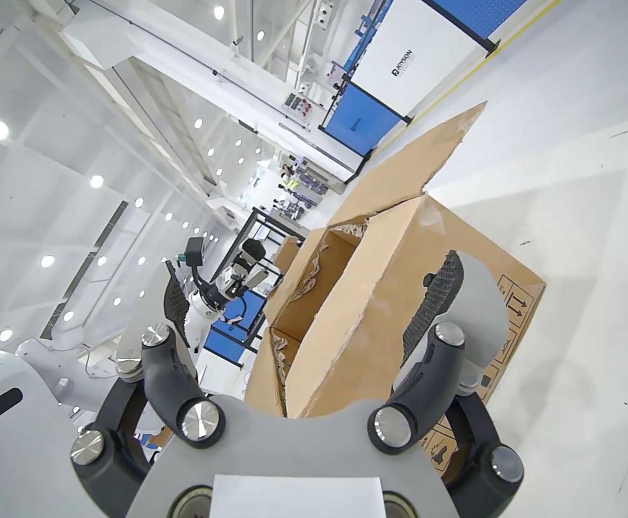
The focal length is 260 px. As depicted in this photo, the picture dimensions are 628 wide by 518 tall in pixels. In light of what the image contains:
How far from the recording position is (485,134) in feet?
5.577

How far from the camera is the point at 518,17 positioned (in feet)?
6.464

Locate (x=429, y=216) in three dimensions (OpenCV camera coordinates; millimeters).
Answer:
(95, -35, 218)

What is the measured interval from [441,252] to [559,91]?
1734 millimetres

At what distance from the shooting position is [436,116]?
8.888 feet

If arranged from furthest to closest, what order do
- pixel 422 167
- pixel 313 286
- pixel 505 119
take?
pixel 505 119, pixel 313 286, pixel 422 167

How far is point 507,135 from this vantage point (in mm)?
1470

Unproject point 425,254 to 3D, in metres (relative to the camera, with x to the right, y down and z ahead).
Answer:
(0.091, -0.004, 0.221)

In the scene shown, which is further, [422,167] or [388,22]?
[388,22]

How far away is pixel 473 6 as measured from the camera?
1.991 metres

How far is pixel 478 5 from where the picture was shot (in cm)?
197.0

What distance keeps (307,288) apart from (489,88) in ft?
8.012

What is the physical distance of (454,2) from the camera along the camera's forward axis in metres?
2.040

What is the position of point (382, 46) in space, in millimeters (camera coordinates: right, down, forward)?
(756, -2380, 2724)

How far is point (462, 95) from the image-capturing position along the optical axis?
234.0 cm

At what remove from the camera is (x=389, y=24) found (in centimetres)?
245.7

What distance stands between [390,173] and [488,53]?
3.129m

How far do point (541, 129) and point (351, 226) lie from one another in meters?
1.486

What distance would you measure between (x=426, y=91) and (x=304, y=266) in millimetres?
3518

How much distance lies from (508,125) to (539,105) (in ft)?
0.663

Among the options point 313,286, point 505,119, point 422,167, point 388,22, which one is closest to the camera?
point 422,167

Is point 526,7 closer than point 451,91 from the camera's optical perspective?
Yes
